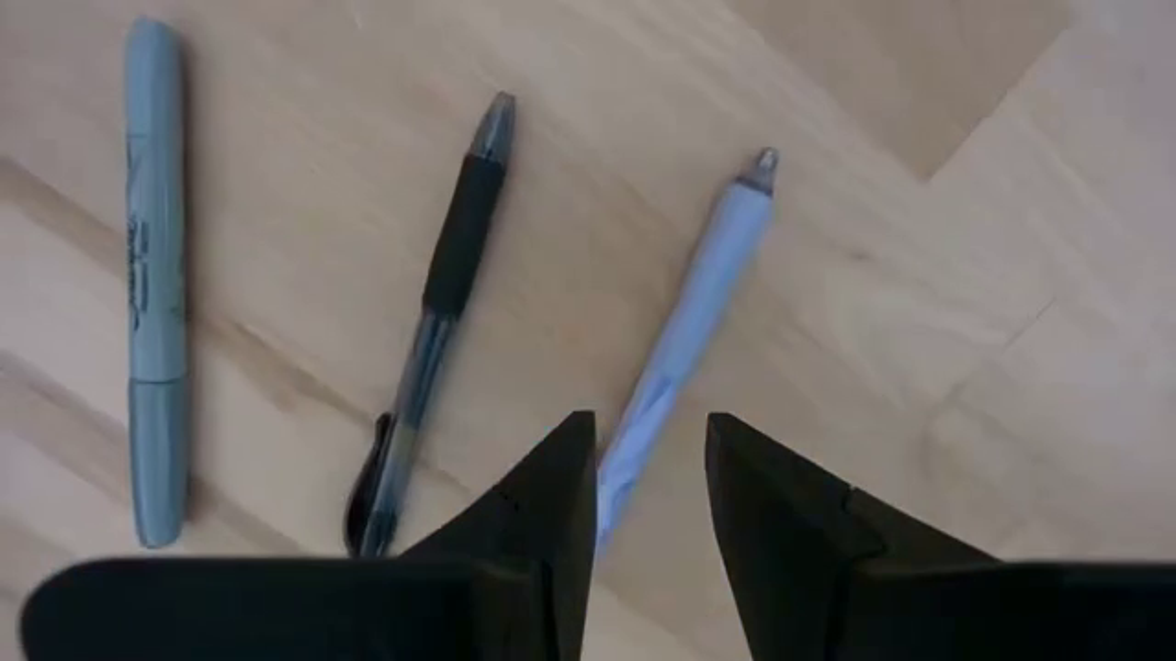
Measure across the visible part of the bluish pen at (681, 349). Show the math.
Actual size ≈ 1.3 cm
Edges: (657, 339), (699, 358)
Size in pixels = √((699 - 657)² + (358 - 339)²) = 46 px
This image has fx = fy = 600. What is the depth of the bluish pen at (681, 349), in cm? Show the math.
Depth = focal length × actual size / size in pixels = 600 × 1.3 / 46 = 17.0 cm
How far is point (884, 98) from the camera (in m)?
0.143
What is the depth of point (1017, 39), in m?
0.140
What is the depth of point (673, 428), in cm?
16.5
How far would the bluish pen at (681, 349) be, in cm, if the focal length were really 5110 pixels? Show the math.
Depth = focal length × actual size / size in pixels = 5110 × 1.3 / 46 = 144.4 cm
